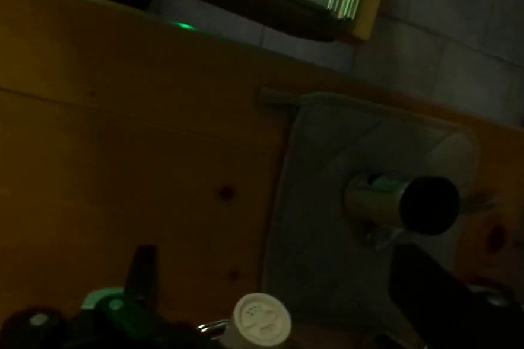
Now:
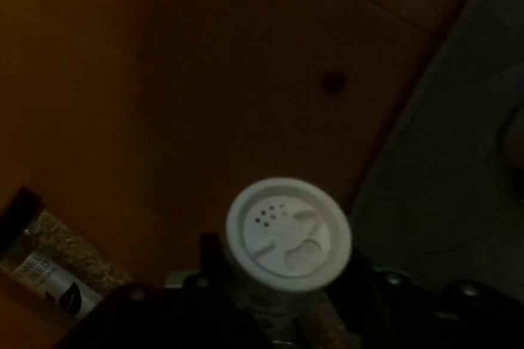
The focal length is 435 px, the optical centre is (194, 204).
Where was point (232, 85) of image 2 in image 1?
[161, 208]
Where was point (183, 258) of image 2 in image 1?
hidden
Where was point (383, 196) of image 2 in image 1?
[281, 258]
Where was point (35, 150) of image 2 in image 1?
[37, 279]
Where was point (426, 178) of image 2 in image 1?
[305, 239]
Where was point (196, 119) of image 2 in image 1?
[143, 235]
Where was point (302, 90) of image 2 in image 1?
[207, 202]
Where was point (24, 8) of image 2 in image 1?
[20, 191]
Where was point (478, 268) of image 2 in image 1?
[364, 293]
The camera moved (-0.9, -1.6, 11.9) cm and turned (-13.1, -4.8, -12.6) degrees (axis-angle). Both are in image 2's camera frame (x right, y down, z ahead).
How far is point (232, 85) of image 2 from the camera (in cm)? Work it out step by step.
In image 1: (161, 208)
Lens distortion: small
Without the rotation = (161, 208) rotated by (13.1, 4.8, 12.6) degrees = (208, 104)
Shift in x = 208 - 232 = -24 px
Pixels from centre = 208 - 194 = 14 px
Depth = (focal length * move right - pixels from centre * move ahead) / shift = (435 * (-0.9) - 14 * 11.9) / (-24) = (-391.5 - 166.6) / (-24) = -558.1 / (-24) = 23.3 cm
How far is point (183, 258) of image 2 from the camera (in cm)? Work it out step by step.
In image 1: hidden, so can't triangulate
Estimated depth ≈ 28.4 cm
